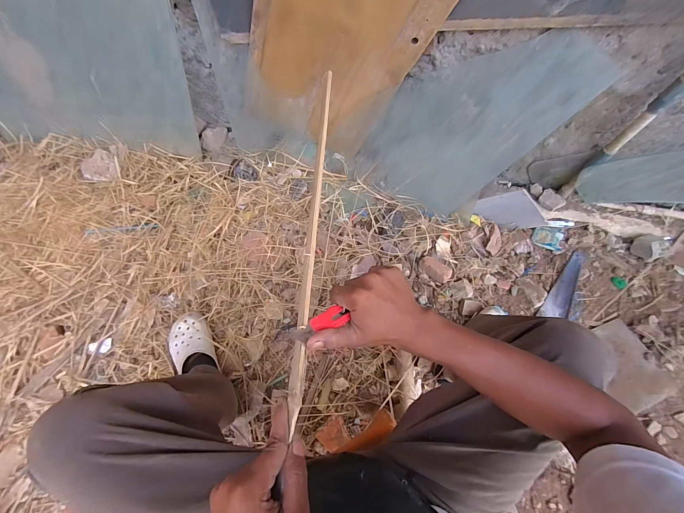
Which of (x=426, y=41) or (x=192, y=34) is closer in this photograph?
(x=426, y=41)

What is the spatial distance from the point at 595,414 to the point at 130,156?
1291 mm

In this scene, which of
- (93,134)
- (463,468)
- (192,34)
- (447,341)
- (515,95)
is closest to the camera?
(447,341)

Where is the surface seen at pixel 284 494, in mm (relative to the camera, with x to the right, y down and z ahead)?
(-48, 198, 256)

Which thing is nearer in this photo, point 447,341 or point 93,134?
point 447,341

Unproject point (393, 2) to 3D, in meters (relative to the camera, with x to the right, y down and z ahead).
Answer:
(0.111, -0.543, 0.662)

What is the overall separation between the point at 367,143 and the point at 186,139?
582 millimetres

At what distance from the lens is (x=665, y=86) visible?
68.0cm

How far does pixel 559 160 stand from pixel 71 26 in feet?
4.618

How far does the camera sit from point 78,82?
891mm

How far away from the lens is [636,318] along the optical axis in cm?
90.9

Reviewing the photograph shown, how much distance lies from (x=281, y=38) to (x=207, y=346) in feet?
2.656

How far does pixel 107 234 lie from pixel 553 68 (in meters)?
1.243

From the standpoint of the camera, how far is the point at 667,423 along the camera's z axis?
2.628 feet

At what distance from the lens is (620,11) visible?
1.976ft

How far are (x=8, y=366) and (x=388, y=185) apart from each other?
1137mm

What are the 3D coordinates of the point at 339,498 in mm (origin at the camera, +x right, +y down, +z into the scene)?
(-3, 306, 392)

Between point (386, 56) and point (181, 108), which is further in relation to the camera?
point (181, 108)

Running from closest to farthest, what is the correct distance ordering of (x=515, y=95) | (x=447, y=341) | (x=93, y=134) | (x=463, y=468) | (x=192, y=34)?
(x=447, y=341)
(x=463, y=468)
(x=515, y=95)
(x=192, y=34)
(x=93, y=134)

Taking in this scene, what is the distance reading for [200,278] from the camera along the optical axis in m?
0.880

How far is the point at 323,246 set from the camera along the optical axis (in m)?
0.928

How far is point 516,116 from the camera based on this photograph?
2.522 feet

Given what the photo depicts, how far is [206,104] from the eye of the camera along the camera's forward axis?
1079 mm
